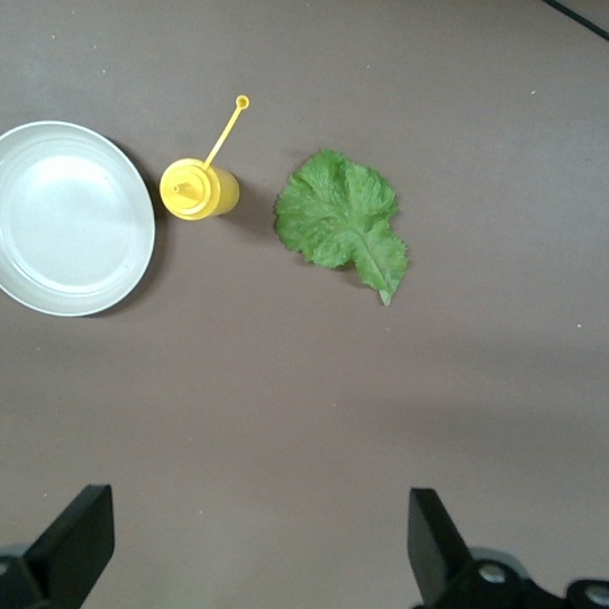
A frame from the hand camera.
Would telling the robot to swing its gripper leftward in the camera frame send it away from it or toward it, with respect to the green lettuce leaf?
Answer: away from it
Which side of the image centre has room free of the yellow squeeze bottle seen at (197, 190), left or right?
Answer: right
Moving the center of a region of interest from the yellow squeeze bottle seen at (197, 190) over to the green lettuce leaf, is the horizontal move to the left or right?
Answer: right
